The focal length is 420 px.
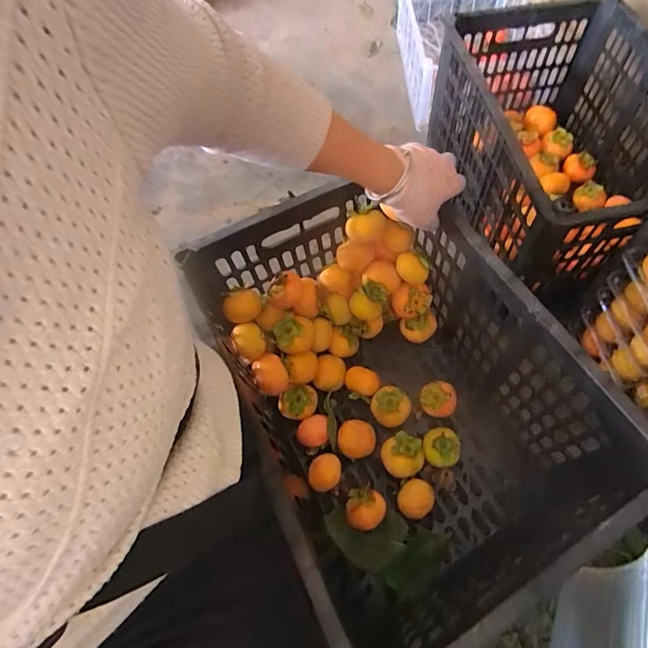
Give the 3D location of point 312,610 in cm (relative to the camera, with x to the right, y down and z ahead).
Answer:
(-0.5, 22.3, 34.4)

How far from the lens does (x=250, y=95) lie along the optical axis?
32.5 centimetres

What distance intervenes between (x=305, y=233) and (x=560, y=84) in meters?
0.741

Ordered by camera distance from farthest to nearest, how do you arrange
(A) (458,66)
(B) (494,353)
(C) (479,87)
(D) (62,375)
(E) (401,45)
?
1. (E) (401,45)
2. (A) (458,66)
3. (C) (479,87)
4. (B) (494,353)
5. (D) (62,375)

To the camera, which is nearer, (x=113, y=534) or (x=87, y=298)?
(x=87, y=298)

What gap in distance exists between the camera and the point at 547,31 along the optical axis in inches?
29.68

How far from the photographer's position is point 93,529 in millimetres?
203

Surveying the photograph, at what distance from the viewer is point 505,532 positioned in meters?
0.579

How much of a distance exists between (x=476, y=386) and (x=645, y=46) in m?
0.679

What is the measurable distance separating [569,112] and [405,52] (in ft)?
1.691

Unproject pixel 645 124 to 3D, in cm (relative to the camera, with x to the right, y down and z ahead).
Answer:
(61.8, -38.3, 71.3)

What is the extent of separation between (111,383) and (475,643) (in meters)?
0.332

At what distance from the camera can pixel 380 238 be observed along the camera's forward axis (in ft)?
2.028

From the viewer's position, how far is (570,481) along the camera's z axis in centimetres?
57.2

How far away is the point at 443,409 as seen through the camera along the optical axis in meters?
0.634

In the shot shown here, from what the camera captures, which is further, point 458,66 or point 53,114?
point 458,66

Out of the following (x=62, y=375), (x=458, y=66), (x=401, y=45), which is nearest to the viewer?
(x=62, y=375)

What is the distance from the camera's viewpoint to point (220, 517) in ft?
1.201

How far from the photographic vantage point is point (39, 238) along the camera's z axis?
15.8cm

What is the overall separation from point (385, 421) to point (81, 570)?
48.2 centimetres

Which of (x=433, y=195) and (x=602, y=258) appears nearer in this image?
(x=433, y=195)

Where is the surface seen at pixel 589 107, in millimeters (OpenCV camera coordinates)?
(594, -483, 839)

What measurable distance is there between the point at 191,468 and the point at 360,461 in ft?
1.322
